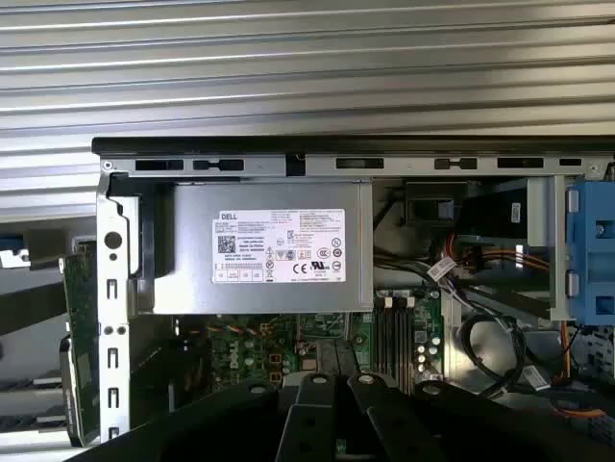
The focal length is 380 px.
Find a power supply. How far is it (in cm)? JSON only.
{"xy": [270, 246], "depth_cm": 22.3}
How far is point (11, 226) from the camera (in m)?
0.355
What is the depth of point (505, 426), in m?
0.088
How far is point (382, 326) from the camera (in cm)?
36.4
